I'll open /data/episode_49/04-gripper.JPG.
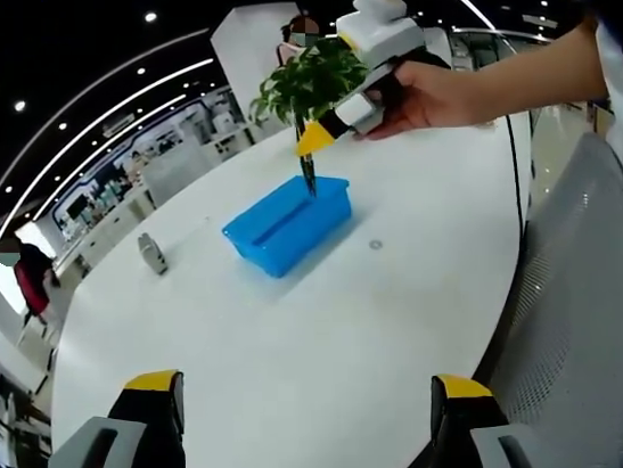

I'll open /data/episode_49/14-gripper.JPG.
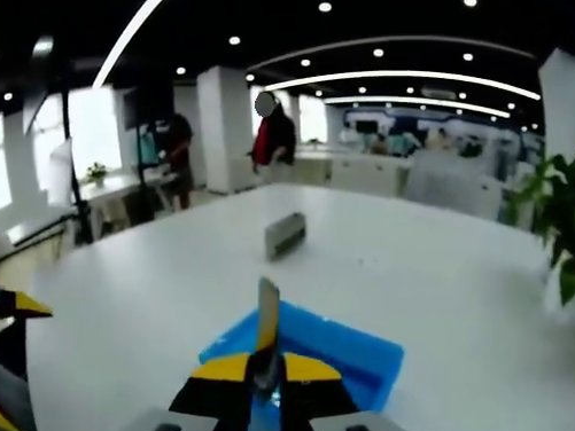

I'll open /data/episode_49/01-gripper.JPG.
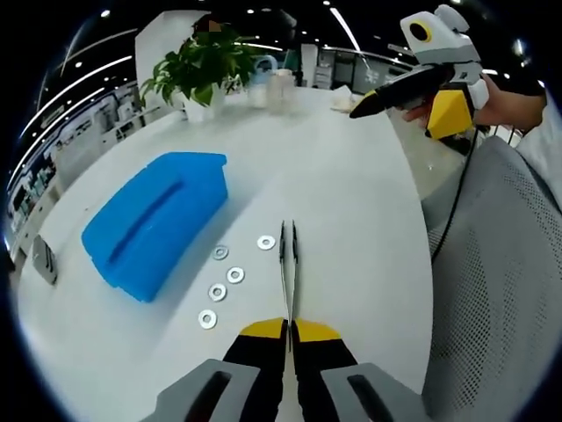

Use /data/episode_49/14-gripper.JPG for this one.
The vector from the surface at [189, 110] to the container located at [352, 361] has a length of 501.2 cm.
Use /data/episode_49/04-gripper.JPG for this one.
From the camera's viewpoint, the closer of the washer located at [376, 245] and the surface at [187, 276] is the washer located at [376, 245].
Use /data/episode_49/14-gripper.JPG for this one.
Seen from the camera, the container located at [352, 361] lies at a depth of 22.7 cm.
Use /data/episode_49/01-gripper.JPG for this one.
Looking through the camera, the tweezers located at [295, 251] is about 16.2 cm away.
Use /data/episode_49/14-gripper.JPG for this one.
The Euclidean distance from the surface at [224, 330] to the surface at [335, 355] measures 15.2 cm.
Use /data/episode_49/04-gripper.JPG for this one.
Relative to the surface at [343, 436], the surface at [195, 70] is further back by 366.1 cm.
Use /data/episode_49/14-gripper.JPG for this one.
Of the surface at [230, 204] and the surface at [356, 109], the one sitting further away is the surface at [356, 109].
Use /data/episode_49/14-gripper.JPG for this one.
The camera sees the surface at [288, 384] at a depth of 7.2 cm.
